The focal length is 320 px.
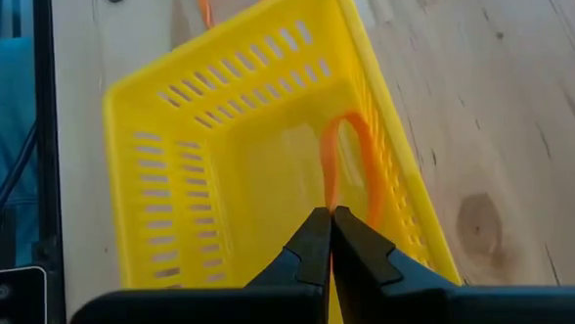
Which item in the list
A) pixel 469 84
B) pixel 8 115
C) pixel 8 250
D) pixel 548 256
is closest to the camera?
pixel 548 256

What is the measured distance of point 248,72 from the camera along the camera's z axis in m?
0.144

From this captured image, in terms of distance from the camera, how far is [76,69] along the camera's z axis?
0.805 feet

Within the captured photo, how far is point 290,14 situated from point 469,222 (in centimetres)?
11.0

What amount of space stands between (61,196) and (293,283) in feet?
0.764

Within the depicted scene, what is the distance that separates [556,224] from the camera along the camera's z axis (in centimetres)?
11.7

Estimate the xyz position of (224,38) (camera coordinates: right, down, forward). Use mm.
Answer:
(-24, -48, 126)

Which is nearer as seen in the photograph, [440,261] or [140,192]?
[440,261]

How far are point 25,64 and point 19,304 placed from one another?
0.191 metres

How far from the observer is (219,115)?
0.168 meters

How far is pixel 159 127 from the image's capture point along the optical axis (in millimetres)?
157

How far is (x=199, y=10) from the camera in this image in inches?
8.13

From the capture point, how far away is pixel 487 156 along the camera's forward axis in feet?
0.426

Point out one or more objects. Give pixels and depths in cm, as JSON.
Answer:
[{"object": "yellow basket", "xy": [229, 138], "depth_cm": 17.8}]

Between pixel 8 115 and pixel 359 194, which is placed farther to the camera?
pixel 8 115

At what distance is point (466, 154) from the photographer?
0.437 ft

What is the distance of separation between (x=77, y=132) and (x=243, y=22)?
17.7cm

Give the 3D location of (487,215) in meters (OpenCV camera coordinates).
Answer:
(0.083, 0.022, 0.126)
